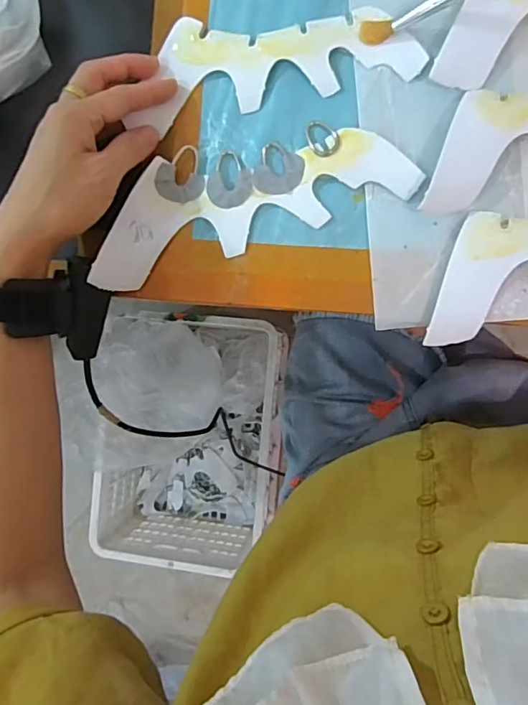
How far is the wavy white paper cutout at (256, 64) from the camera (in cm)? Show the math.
Edge pixels: (124, 121), (426, 51)
Actual size ~ 21.5 cm
Size in the image = sqrt((426 - 124)**2 + (121 - 51)**2) = 310 px
Focal length ~ 510 px
Depth = focal length * actual size / size in the image = 510 * 21.5 / 310 = 35.4 cm
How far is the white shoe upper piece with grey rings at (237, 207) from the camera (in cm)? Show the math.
Edge pixels: (87, 282), (422, 171)
Actual size ~ 23.9 cm
Size in the image = sqrt((422 - 87)**2 + (282 - 171)**2) = 353 px
Depth = focal length * actual size / size in the image = 510 * 23.9 / 353 = 34.5 cm
